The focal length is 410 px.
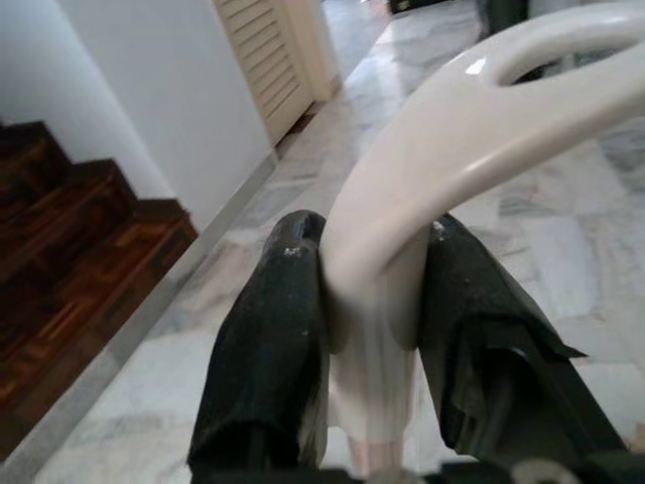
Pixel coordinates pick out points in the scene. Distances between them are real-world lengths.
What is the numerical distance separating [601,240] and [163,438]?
3.777 ft

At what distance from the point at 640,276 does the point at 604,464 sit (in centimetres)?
104.7

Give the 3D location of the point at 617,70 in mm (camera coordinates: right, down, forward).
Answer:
(46, -26, 64)

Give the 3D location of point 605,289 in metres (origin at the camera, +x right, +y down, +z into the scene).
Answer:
(0.633, 0.121, 0.905)

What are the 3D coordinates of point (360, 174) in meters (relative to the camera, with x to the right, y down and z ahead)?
(0.006, -0.010, 0.065)

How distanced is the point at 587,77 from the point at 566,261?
1.07 meters

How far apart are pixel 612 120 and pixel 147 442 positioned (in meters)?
1.11

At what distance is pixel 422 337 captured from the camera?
0.08 meters

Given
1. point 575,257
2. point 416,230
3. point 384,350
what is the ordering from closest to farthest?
point 416,230 → point 384,350 → point 575,257

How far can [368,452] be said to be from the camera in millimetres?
112

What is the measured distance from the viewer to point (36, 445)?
0.96m

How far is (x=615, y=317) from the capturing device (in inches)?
33.87

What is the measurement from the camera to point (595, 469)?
8.6cm

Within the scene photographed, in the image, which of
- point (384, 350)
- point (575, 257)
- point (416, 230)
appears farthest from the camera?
point (575, 257)

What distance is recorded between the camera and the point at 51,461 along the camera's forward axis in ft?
3.24

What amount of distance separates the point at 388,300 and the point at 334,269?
0.037 ft

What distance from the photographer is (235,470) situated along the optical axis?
0.213 ft

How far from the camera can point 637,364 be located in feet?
2.60

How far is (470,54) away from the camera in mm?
70

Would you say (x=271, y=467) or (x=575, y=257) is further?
(x=575, y=257)

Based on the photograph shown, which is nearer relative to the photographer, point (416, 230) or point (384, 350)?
point (416, 230)
